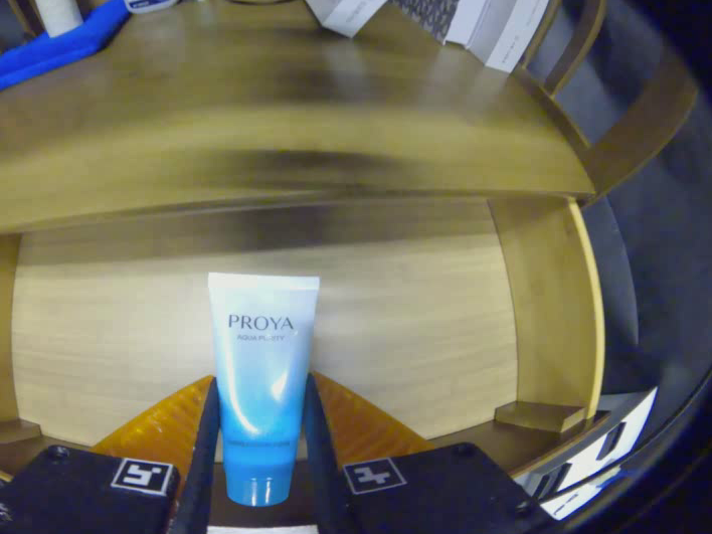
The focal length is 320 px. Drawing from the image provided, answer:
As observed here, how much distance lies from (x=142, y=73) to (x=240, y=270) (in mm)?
193

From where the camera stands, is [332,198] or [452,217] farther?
[452,217]

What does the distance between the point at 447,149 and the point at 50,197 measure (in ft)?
0.772

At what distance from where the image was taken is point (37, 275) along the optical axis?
18.0 centimetres

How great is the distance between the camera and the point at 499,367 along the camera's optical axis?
0.858ft

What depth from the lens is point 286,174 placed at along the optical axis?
15.0 cm

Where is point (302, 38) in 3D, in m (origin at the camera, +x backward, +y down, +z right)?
(-0.196, -0.211, -0.027)

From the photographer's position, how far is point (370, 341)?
0.240 metres

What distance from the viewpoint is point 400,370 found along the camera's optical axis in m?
0.239

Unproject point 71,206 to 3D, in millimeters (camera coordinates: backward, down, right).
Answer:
(-117, -36, -145)

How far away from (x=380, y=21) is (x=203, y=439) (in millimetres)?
385

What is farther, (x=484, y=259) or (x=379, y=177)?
(x=484, y=259)

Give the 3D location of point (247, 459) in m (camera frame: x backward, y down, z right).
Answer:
(-0.104, 0.091, -0.037)

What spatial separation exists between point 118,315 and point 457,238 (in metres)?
0.297

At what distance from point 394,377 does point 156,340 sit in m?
0.183

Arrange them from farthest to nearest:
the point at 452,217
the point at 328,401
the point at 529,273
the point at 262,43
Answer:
the point at 452,217 > the point at 529,273 > the point at 262,43 > the point at 328,401

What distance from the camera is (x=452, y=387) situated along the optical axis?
246mm

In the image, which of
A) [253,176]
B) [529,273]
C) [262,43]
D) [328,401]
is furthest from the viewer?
[529,273]

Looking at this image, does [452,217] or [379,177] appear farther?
[452,217]

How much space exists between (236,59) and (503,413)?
15.52 inches

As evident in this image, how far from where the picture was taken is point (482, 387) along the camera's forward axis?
9.93 inches

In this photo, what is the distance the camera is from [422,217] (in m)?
0.287

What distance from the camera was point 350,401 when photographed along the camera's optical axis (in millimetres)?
115
